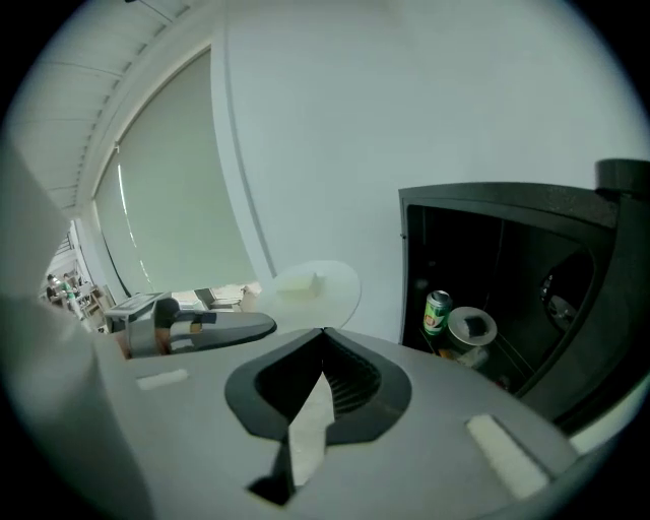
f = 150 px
The distance from the camera to the green can seen at (x=436, y=311) is 319 mm.
In camera coordinates, point (x=200, y=281) has a depth of 1058 mm.
Taking depth into account, point (x=384, y=324) and the green can seen at (x=436, y=311) are 556 mm apart.
The camera depth at point (x=224, y=233) is 860 mm.
Point (x=380, y=145) is at a depth of 514 mm.
